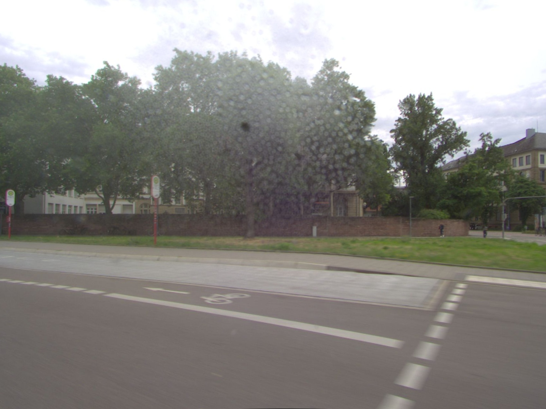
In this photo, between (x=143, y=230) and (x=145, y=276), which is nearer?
(x=145, y=276)

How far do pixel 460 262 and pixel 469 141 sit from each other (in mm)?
51182

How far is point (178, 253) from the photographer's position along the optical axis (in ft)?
46.1

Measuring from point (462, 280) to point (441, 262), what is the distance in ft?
10.0

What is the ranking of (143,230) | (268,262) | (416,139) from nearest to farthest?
(268,262) < (143,230) < (416,139)

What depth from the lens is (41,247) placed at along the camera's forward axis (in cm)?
1766

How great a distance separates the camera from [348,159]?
36.6m

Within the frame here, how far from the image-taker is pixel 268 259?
36.3 feet

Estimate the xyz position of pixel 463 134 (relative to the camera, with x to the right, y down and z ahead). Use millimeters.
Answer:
(29450, -10374, 50902)

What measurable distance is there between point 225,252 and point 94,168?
27.1 meters

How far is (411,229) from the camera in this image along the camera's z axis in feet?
131

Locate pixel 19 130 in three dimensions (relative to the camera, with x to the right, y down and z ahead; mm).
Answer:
(-22912, -6458, 31205)

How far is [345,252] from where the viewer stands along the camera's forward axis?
42.1 ft

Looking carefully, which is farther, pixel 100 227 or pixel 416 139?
pixel 416 139

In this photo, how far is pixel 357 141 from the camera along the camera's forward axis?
113 ft

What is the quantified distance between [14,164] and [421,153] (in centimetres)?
5448

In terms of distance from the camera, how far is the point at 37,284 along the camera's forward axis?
8155 millimetres

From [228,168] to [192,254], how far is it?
25.8 metres

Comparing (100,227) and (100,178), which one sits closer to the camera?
(100,178)

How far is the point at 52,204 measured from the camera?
55.0 meters

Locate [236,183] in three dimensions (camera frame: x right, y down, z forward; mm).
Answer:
(-3779, -2113, 35480)

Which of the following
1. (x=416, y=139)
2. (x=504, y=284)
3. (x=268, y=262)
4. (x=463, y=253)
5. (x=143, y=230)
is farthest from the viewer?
(x=416, y=139)

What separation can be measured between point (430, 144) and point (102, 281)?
53177 millimetres
